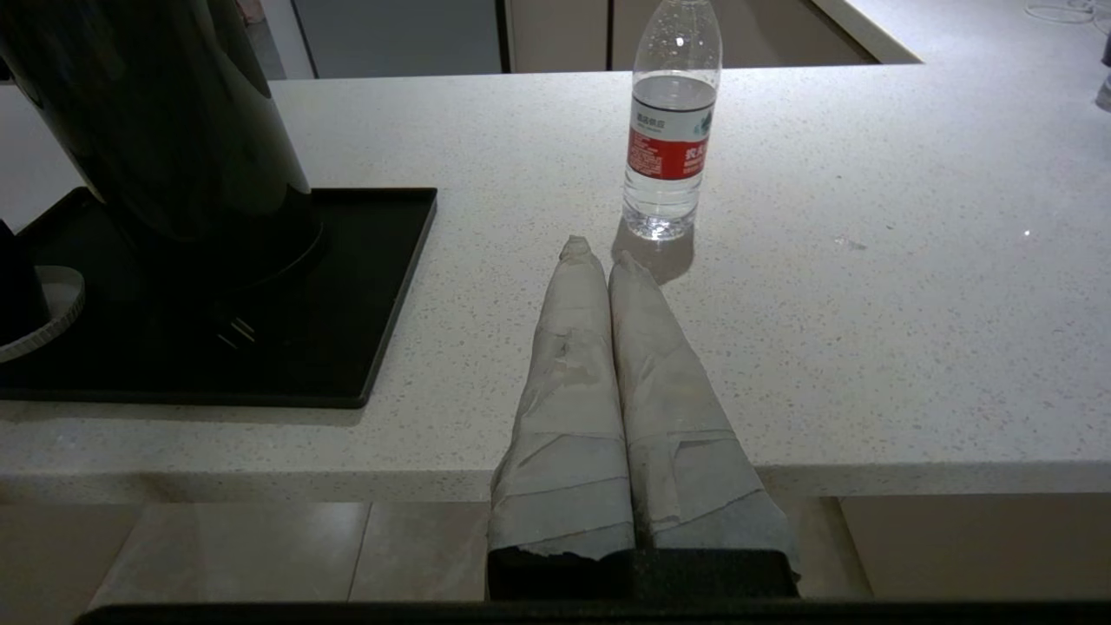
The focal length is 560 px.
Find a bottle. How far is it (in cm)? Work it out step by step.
Location: (677, 68)
Endpoints: (630, 116), (711, 122)
Size in pixels = sqrt((711 - 630)^2 + (122 - 116)^2) = 81 px
Actual size ≈ 5.9 cm
Depth = focal length * actual size / size in pixels = 560 * 5.9 / 81 = 40.8 cm
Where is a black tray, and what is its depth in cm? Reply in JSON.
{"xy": [128, 357], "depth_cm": 38.0}
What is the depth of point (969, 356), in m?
0.37
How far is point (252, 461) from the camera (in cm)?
32.6
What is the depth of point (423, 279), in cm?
43.6
